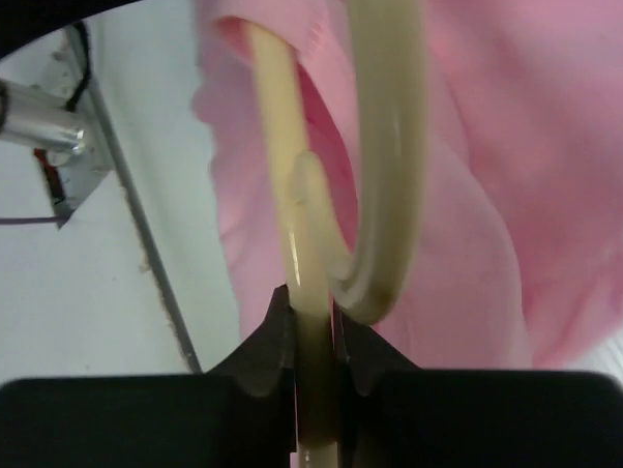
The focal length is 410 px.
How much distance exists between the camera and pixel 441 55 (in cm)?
27.7

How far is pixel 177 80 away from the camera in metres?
0.42

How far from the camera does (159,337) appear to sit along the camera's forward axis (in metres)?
0.41

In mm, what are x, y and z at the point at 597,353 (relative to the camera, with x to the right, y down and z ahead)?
(163, 68, 222)

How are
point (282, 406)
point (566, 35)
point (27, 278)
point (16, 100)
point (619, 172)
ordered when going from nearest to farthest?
point (282, 406), point (619, 172), point (566, 35), point (16, 100), point (27, 278)

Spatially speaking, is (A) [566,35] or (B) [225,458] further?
(A) [566,35]

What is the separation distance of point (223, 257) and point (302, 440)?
0.926ft

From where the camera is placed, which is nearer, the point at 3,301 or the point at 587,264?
the point at 587,264

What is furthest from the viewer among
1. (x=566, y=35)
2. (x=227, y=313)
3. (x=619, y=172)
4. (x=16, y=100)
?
(x=16, y=100)

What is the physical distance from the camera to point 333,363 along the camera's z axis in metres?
0.11

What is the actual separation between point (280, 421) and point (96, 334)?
47.6 cm

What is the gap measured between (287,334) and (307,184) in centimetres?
4.2

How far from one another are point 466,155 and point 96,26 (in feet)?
1.58

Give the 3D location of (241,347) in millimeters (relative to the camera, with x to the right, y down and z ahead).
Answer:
(-16, 26, 94)

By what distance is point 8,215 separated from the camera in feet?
1.94

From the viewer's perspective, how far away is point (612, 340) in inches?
8.62

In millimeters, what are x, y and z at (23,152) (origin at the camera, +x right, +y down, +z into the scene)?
(-399, -112, 575)

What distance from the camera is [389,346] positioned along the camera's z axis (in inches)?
3.67

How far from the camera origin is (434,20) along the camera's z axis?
0.28 m

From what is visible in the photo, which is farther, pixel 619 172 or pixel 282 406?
pixel 619 172

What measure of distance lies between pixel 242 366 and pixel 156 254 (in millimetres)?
373

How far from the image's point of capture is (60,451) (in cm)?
3.1

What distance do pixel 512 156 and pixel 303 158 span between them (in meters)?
0.18
